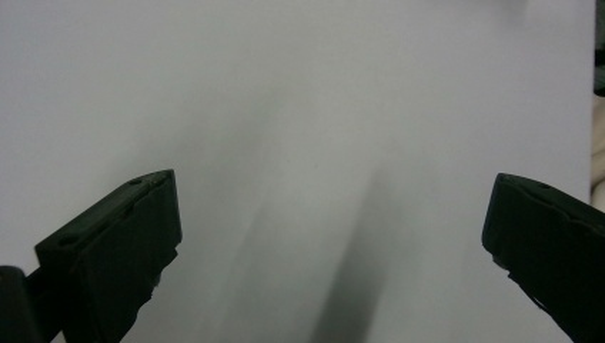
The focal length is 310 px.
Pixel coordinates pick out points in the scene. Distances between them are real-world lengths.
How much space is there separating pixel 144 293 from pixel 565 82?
254mm

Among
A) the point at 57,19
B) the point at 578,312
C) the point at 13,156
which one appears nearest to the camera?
the point at 578,312

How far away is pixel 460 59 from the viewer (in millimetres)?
192

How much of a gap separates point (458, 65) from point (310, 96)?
0.322 ft

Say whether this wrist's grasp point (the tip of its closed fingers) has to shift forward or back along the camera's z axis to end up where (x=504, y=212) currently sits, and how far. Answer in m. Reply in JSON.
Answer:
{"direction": "back", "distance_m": 0.033}

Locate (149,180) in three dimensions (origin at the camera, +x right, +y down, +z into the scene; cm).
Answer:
(-3.9, 0.2, 7.9)

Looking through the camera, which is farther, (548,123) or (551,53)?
(551,53)

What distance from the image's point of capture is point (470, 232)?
15.0cm

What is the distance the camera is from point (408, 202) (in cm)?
15.2

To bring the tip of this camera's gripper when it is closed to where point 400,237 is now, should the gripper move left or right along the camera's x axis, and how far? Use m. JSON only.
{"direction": "right", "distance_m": 0.036}

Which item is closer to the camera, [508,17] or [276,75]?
[276,75]

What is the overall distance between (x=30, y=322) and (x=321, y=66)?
0.163 meters

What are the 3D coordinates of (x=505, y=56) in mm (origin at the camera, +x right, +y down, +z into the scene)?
(131, -74, 198)

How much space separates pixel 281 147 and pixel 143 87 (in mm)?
77

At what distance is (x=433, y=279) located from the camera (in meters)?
0.139

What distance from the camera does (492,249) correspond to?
3.37 inches

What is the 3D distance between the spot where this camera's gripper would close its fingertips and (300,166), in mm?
41

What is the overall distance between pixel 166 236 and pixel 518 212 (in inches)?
3.53

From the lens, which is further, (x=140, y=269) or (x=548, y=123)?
(x=548, y=123)

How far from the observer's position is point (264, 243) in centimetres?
13.6

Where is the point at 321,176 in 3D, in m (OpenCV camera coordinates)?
(0.009, 0.002, 0.151)

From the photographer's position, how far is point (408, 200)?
15.2 centimetres

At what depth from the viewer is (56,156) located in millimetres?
138

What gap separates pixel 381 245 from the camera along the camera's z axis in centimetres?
14.2

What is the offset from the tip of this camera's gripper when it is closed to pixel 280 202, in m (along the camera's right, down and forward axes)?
(-0.020, 0.007, 0.030)

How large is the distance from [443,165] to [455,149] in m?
0.013

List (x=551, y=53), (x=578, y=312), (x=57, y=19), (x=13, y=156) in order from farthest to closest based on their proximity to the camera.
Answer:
(x=551, y=53) → (x=57, y=19) → (x=13, y=156) → (x=578, y=312)
